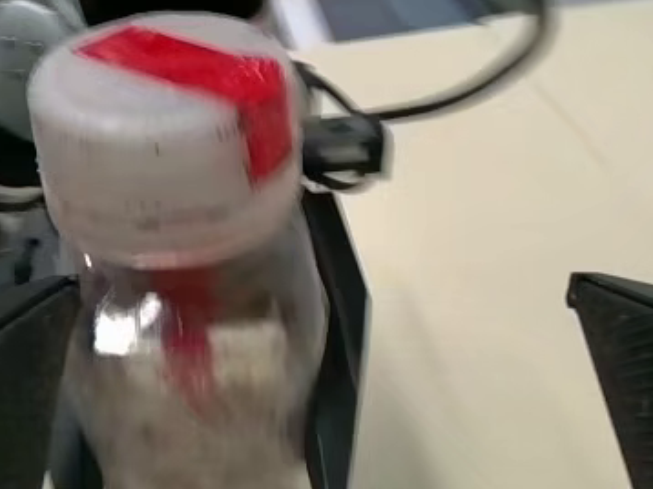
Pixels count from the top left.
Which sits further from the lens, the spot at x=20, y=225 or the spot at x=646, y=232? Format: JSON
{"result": "spot at x=646, y=232"}
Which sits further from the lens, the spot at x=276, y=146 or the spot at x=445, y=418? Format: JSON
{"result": "spot at x=445, y=418"}
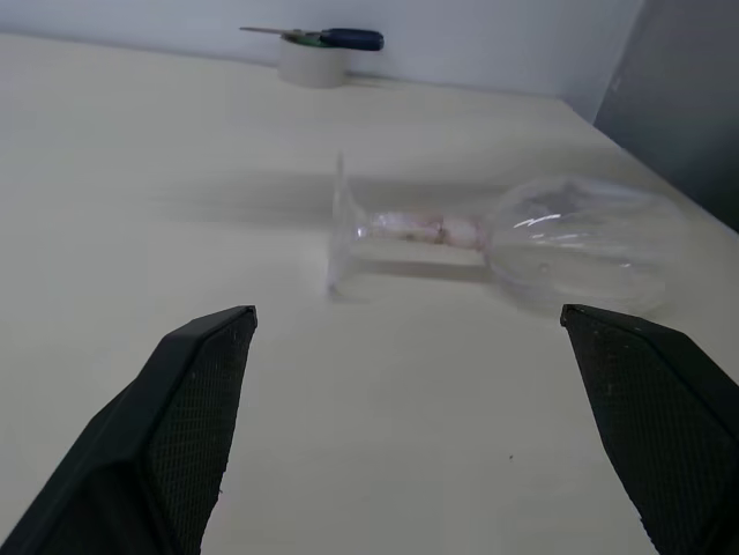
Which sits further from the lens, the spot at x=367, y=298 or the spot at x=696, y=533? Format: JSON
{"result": "spot at x=367, y=298"}
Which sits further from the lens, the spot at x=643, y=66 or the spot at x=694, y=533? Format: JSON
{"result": "spot at x=643, y=66"}
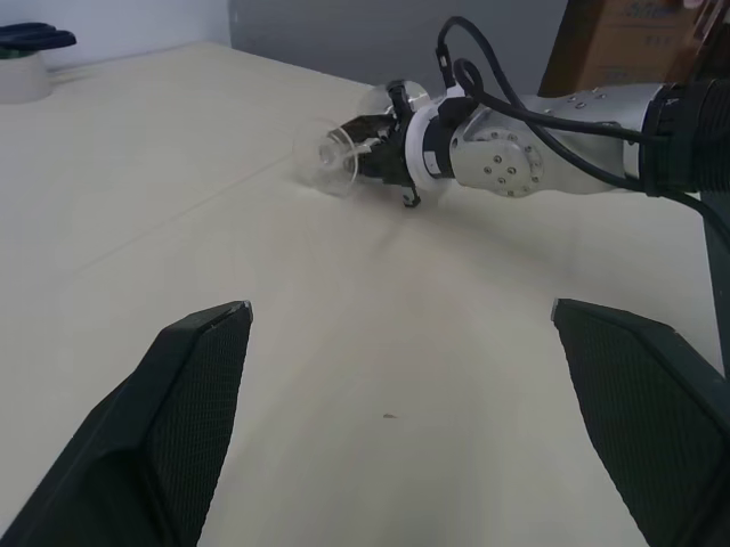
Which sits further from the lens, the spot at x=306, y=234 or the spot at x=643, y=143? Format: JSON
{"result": "spot at x=306, y=234"}
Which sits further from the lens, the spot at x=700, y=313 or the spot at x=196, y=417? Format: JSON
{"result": "spot at x=700, y=313"}
